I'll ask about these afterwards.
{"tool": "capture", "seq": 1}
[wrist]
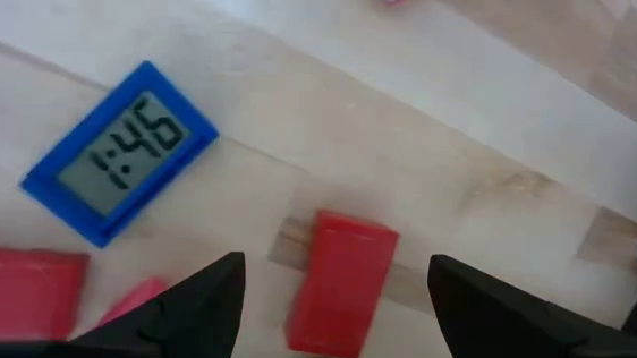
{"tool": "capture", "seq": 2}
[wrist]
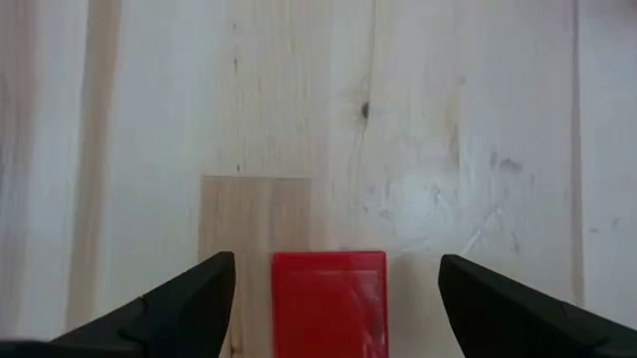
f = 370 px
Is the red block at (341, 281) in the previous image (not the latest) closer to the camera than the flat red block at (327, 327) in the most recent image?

No.

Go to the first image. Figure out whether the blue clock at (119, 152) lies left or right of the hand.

Left.

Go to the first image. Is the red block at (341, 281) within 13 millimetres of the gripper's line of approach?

No.

